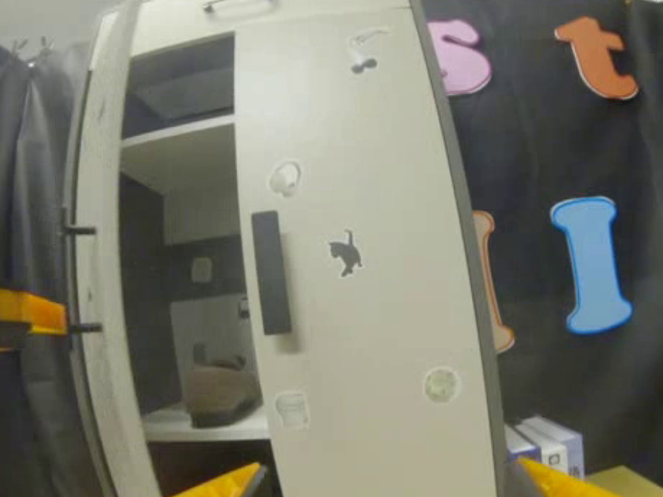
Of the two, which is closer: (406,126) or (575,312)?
(406,126)

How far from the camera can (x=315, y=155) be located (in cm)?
52.6

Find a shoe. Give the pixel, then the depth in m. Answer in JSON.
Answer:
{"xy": [221, 393], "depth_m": 0.585}

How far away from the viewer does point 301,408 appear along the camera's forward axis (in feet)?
1.54

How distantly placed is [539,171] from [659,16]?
0.77 m

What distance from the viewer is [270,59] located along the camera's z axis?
0.56m

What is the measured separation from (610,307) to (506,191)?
1.170 ft

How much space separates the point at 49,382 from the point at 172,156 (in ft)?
1.78

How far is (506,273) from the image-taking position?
866mm

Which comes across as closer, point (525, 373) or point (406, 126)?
point (406, 126)

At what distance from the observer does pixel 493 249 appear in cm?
87.4

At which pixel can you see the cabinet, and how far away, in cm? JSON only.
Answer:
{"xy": [308, 252], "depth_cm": 50.5}

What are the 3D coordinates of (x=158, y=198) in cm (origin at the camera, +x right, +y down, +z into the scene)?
(-34.4, -11.4, 86.9)

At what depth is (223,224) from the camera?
88.1 cm

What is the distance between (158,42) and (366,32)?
0.35m

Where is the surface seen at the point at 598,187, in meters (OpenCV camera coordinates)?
(0.572, -0.161, 0.874)

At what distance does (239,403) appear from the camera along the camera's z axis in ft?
1.98

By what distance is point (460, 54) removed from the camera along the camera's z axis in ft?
3.08

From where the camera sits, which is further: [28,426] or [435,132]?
[28,426]
